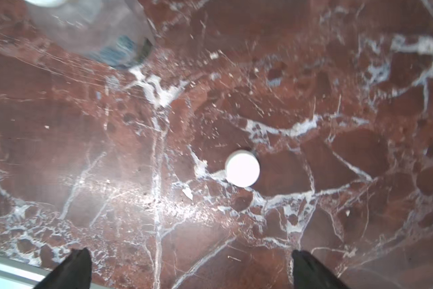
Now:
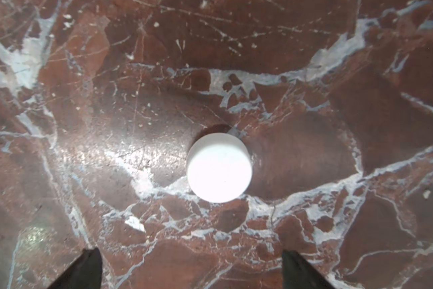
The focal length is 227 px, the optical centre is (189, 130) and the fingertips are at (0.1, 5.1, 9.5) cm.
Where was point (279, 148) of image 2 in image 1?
[273, 166]
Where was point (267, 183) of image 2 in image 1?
[265, 185]
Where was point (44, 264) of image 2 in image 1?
[124, 208]
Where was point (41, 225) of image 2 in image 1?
[135, 181]
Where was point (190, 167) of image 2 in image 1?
[227, 165]
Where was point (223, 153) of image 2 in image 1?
[247, 157]
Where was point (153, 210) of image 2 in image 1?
[200, 187]
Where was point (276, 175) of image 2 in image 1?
[270, 181]
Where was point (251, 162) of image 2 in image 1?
[259, 169]
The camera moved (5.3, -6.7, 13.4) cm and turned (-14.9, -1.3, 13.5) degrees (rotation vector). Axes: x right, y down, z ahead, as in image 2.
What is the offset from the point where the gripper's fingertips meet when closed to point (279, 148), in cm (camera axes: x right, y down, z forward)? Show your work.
In image 1: (273, 166)
Lens distortion: small
Without the rotation = (273, 166) rotated by (14.9, 1.3, -13.5) degrees = (278, 86)
Shift in y = 86 - 148 = -62 px
Pixels from centre = 86 - 130 = -44 px
Depth = (focal length * move down - pixels from centre * move ahead) / shift = (227 * (-6.7) - (-44) * 13.4) / (-62) = (-1520.9 - (-589.6)) / (-62) = -931.3 / (-62) = 15.0 cm
Right of the camera = (x - centre x) * depth / focal length = (279 - 189) * 15.0 / 227 = 5.9 cm
Down from the camera = (y - centre y) * depth / focal length = (148 - 130) * 15.0 / 227 = 1.2 cm
Offset = (right, down, depth) - fingertips = (5.9, 1.2, 15.0) - (0.1, 5.1, 9.5) = (5.8, -3.9, 5.5) cm
Between the fingers? no
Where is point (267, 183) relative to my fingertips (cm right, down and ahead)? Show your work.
In image 1: (265, 185)
Lens distortion: small
Without the rotation = (265, 185) rotated by (14.9, 1.3, -13.5) degrees = (273, 106)
Shift in y = 106 - 183 = -77 px
Pixels from centre = 106 - 130 = -24 px
Depth = (focal length * move down - pixels from centre * move ahead) / shift = (227 * (-6.7) - (-24) * 13.4) / (-77) = (-1520.9 - (-321.6)) / (-77) = -1199.3 / (-77) = 15.6 cm
Right of the camera ~ 5.4 cm
Down from the camera ~ 3.4 cm
Offset = (right, down, depth) - fingertips = (5.4, 3.4, 15.6) - (0.1, 5.1, 9.5) = (5.3, -1.7, 6.1) cm
Between the fingers? no
